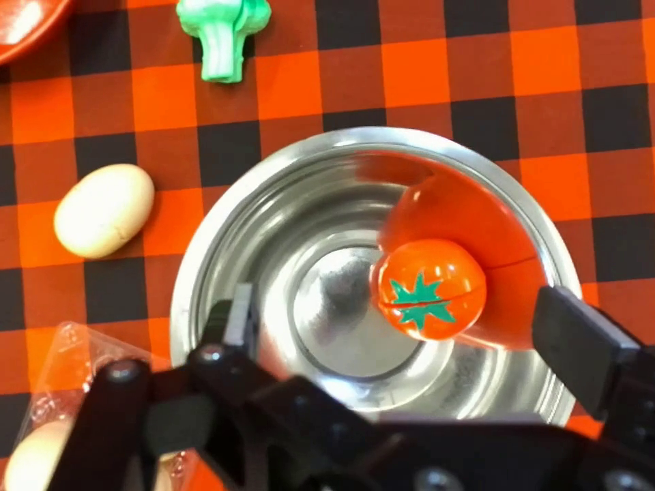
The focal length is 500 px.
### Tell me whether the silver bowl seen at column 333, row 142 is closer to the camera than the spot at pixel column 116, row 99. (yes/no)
yes

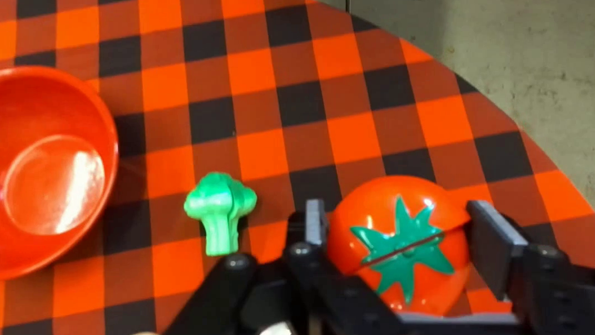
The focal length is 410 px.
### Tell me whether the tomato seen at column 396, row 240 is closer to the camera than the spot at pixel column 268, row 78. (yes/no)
yes

